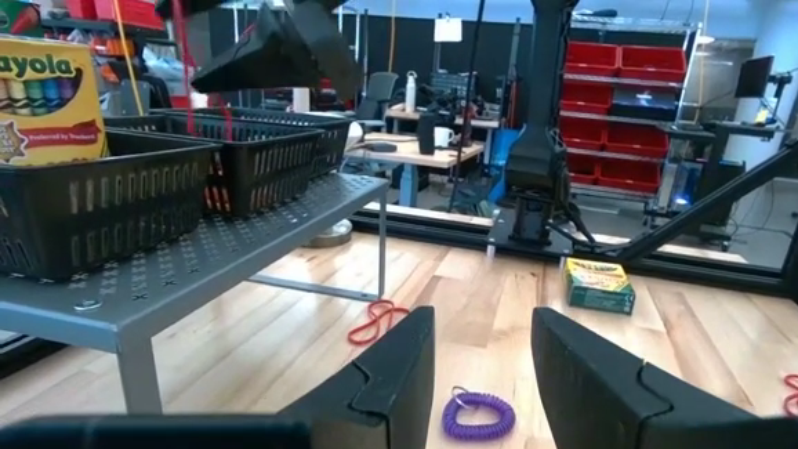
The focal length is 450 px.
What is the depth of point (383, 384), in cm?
6.8
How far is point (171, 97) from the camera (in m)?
2.257
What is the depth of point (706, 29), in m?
3.769
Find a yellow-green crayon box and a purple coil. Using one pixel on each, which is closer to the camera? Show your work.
Yellow-green crayon box: pixel (50, 111), depth: about 22.7 cm
Purple coil: pixel (492, 430), depth: about 32.1 cm
Comparison: 22.7 < 32.1
Closer: yellow-green crayon box
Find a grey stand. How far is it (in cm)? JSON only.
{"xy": [102, 311], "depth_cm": 17.6}
